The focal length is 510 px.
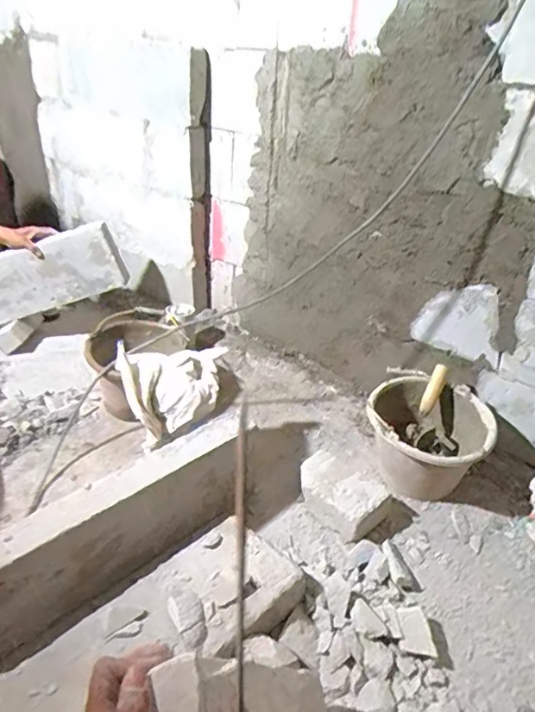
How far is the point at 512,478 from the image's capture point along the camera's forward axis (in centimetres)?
125.5

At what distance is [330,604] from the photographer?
92.8 centimetres

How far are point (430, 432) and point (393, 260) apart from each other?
43.5 cm

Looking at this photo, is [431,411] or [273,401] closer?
[431,411]

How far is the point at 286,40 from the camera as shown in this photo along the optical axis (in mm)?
1267

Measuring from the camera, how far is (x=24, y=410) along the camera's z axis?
51.90 inches

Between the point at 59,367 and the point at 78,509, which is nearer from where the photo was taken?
the point at 78,509

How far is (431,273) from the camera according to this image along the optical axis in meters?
1.24

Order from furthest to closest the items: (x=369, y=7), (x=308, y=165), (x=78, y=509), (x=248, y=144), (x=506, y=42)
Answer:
(x=248, y=144), (x=308, y=165), (x=369, y=7), (x=506, y=42), (x=78, y=509)

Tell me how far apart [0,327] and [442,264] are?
1.33 meters

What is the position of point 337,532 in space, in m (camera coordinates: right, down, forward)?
(0.151, 0.378, 1.093)

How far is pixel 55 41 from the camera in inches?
69.21

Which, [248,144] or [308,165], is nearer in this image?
[308,165]

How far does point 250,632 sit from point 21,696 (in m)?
0.35

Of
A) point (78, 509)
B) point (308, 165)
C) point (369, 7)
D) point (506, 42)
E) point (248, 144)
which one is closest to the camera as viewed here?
point (78, 509)

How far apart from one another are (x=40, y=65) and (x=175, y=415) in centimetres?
143.2

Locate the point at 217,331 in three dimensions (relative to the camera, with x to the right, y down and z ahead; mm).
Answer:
(-166, -82, 1709)

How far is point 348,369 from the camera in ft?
4.95

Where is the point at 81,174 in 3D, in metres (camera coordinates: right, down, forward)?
(-0.638, -0.623, 1.751)

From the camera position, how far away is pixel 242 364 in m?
1.62

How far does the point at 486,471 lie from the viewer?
49.94 inches

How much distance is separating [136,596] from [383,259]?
0.95m

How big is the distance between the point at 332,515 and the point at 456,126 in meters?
0.86
